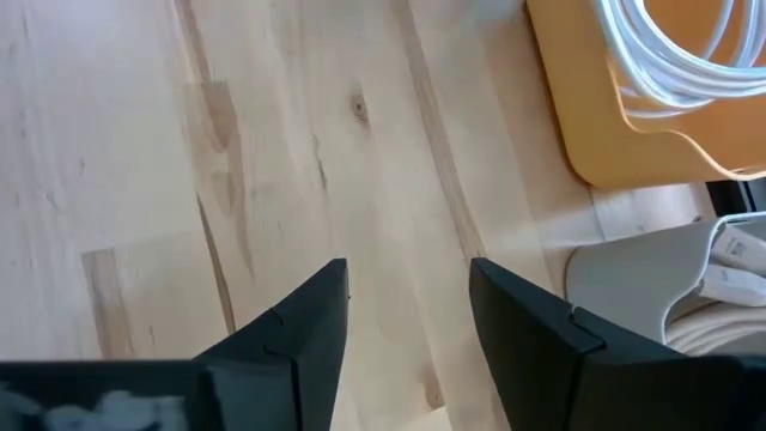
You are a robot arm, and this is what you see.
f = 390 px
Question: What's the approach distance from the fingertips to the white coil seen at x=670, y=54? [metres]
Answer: 0.116 meters

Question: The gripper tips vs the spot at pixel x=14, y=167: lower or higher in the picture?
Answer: Lower

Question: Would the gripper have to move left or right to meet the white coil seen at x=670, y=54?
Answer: Right

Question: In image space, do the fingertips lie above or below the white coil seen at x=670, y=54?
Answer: Below

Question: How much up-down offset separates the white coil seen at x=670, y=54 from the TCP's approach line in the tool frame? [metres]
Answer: 0.064 meters up

